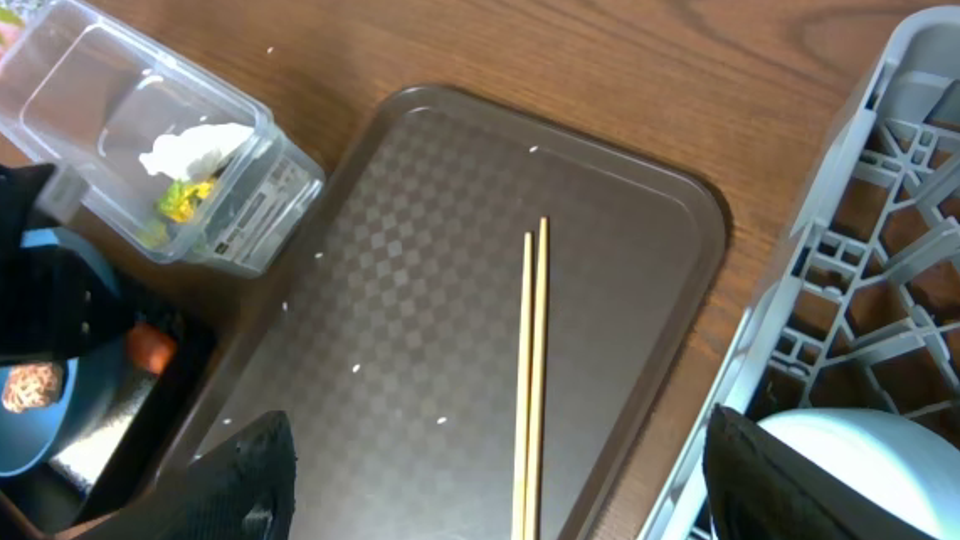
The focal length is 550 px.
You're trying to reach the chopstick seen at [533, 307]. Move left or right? right
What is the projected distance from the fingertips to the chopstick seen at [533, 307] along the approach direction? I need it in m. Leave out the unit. 0.26
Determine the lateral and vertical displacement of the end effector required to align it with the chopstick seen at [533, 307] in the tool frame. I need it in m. 0.02 right, then 0.12 down
